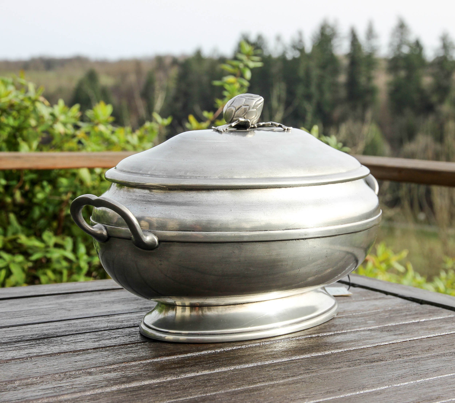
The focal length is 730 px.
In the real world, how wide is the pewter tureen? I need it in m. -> roughly 0.280 m
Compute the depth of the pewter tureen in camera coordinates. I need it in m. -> roughly 0.687 m
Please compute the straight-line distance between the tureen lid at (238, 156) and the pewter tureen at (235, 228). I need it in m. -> roughly 0.076 m
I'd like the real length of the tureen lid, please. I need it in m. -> roughly 0.261 m
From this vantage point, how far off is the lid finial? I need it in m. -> roughly 0.776 m
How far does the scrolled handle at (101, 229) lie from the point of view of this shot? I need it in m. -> roughly 0.726 m
